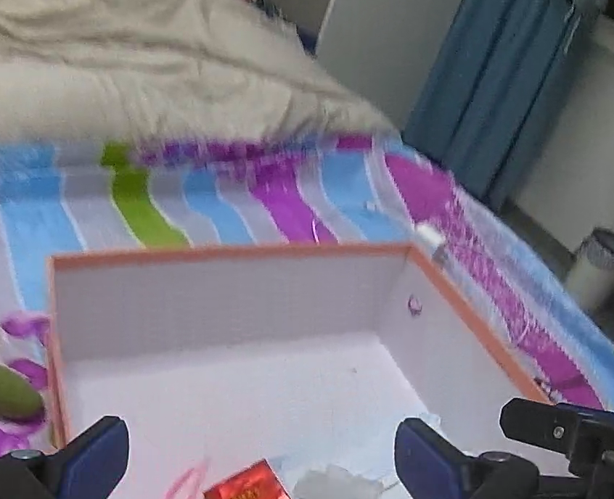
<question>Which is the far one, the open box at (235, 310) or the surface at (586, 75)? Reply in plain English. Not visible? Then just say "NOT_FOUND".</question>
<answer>It would be the surface at (586, 75).</answer>
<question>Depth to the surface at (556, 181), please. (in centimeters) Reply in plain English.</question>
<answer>It's roughly 225.7cm from the lens.</answer>
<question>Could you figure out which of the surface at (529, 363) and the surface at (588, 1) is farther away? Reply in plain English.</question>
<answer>That would be the surface at (588, 1).</answer>
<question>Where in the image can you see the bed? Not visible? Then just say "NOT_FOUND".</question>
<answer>(191, 194)</answer>
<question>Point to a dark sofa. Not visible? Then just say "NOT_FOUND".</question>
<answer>NOT_FOUND</answer>
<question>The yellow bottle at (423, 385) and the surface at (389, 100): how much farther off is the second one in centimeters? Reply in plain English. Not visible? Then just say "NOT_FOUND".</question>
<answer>NOT_FOUND</answer>
